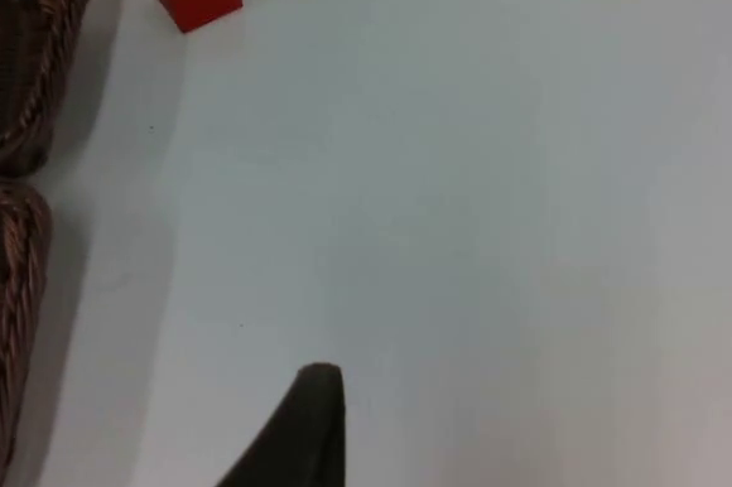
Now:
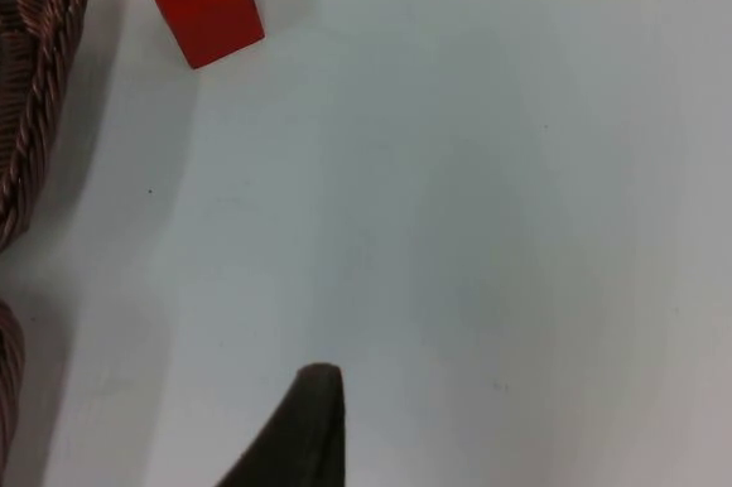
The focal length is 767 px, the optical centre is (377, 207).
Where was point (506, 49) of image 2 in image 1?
[447, 4]
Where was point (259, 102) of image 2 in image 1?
[241, 56]
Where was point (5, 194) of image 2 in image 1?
[32, 105]
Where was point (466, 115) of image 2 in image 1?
[417, 55]
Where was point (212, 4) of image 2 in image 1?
out of view
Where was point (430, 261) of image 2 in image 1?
[394, 165]
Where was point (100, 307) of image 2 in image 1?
[111, 219]
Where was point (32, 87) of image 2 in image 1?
[51, 29]
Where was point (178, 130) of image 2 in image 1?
[173, 81]
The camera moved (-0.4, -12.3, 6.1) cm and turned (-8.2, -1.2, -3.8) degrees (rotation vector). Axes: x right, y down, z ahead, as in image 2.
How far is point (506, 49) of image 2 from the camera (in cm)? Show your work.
Match in image 1: (447, 4)
Lens distortion: small
Without the rotation = (447, 4) rotated by (8.2, 1.2, 3.8) degrees = (485, -113)
Parallax in y = -113 - 49 = -162 px
Pixels from centre = -113 - 207 = -320 px
Depth = (focal length · move down - pixels from centre · move ahead) / parallax = (767 · (-12.3) - (-320) · 6.1) / (-162) = (-9434.1 - (-1952)) / (-162) = -7482.1 / (-162) = 46.2 cm
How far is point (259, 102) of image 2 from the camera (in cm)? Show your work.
Match in image 1: (241, 56)
Lens distortion: small
Without the rotation = (241, 56) rotated by (8.2, 1.2, 3.8) degrees = (267, -70)
Parallax in y = -70 - 102 = -172 px
Pixels from centre = -70 - 207 = -277 px
Depth = (focal length · move down - pixels from centre · move ahead) / parallax = (767 · (-12.3) - (-277) · 6.1) / (-172) = (-9434.1 - (-1689.7)) / (-172) = -7744.4 / (-172) = 45.0 cm
